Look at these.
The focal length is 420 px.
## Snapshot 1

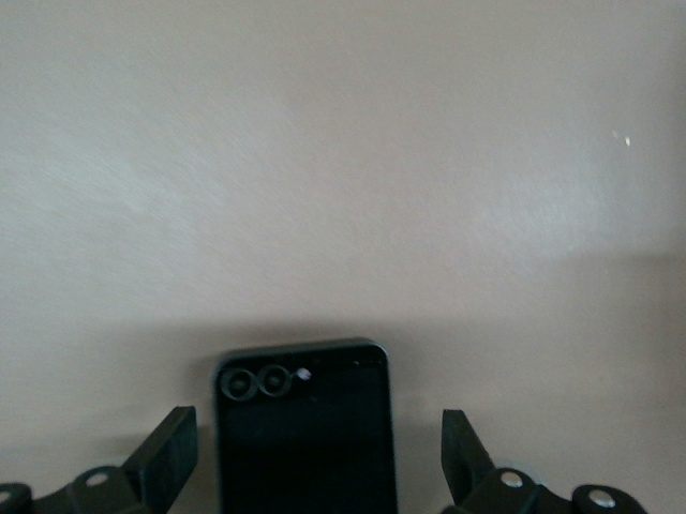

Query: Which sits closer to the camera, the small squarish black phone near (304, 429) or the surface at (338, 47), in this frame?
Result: the small squarish black phone near (304, 429)
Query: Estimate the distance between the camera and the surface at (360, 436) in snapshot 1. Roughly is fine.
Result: 6 inches
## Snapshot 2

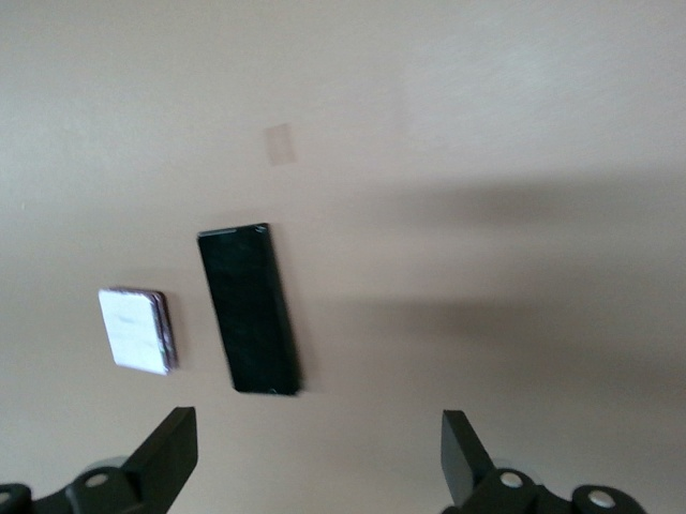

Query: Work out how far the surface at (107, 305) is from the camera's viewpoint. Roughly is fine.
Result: 17 inches
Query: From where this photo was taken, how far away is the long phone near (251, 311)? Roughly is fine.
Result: 14 inches
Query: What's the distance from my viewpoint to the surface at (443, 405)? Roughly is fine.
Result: 13 inches
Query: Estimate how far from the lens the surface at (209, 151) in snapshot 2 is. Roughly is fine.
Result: 14 inches
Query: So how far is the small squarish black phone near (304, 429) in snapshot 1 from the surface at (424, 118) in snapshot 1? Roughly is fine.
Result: 6 inches
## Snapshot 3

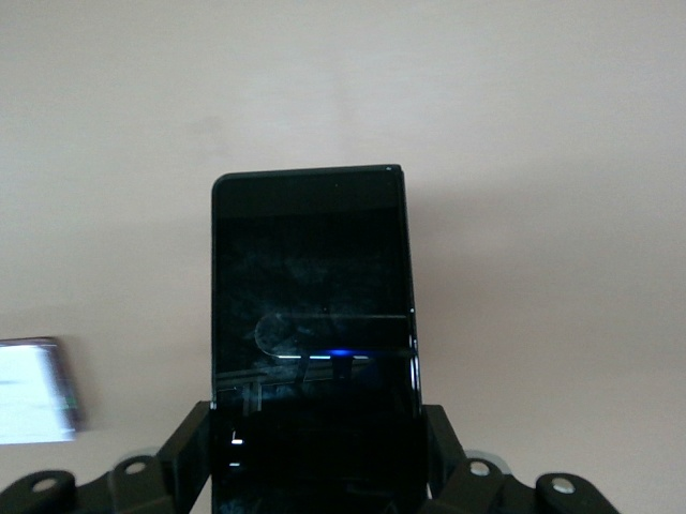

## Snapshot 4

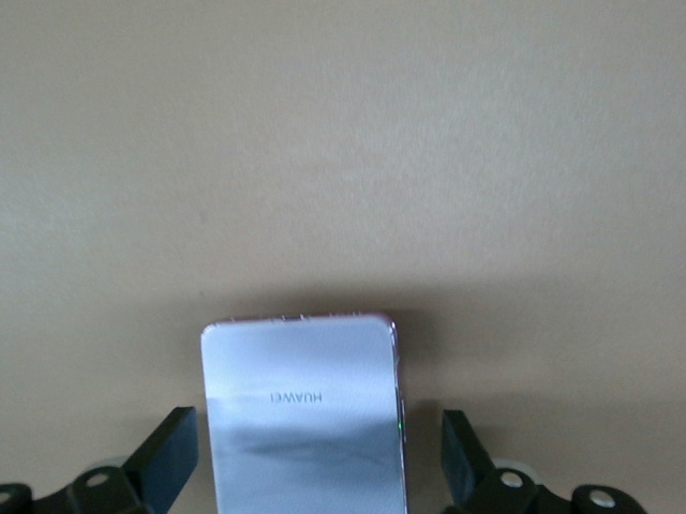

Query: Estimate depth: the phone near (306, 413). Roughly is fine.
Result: 6 inches
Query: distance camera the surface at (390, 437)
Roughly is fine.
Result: 6 inches
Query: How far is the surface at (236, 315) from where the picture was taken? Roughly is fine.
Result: 7 inches
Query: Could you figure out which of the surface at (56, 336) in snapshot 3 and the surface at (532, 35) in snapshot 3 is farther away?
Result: the surface at (56, 336) in snapshot 3
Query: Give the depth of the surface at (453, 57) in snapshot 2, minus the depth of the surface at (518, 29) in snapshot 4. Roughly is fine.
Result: 4 inches
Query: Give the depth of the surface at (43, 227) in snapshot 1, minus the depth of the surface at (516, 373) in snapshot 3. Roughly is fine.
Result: -6 inches
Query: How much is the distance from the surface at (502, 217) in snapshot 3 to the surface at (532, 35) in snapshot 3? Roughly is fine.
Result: 5 inches
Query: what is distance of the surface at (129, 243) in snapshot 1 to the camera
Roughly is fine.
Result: 6 inches
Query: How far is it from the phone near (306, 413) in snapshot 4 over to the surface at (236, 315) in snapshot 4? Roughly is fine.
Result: 2 inches
